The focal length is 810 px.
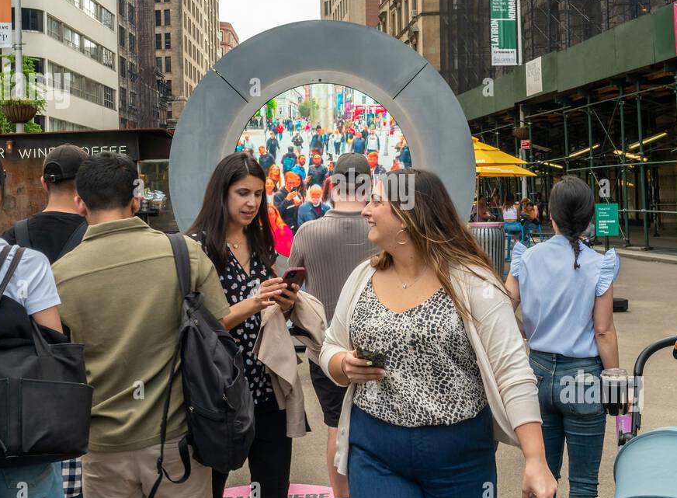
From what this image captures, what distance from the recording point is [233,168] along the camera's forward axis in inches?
139

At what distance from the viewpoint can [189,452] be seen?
2784 mm

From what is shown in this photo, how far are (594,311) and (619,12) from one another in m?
25.7

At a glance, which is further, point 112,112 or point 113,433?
point 112,112

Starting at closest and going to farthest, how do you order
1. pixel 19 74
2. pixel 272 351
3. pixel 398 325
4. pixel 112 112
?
pixel 398 325 → pixel 272 351 → pixel 19 74 → pixel 112 112

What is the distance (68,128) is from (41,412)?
5358cm

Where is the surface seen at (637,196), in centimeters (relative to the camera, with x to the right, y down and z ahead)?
(1211, -210, 3209)

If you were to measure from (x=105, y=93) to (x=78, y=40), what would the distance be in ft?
25.0

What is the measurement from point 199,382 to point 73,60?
55889 mm

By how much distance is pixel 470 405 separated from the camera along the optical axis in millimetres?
2606

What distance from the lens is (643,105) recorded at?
23.8 meters

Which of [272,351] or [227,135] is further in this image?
[227,135]

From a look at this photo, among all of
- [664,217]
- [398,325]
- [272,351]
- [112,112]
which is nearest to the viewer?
[398,325]

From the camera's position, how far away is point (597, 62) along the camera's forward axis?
68.4 ft

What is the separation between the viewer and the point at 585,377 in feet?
11.5

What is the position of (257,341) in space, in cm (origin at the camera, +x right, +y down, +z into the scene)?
(-34, 38, 340)

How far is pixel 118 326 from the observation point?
2.73 m

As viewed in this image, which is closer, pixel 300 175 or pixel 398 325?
pixel 398 325

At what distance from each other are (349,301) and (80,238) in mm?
1637

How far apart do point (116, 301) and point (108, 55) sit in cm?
6507

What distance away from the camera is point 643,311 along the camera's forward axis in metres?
11.6

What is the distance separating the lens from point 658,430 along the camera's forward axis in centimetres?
260

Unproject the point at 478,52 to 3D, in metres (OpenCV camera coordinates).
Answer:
(6.45, -9.04, 36.60)
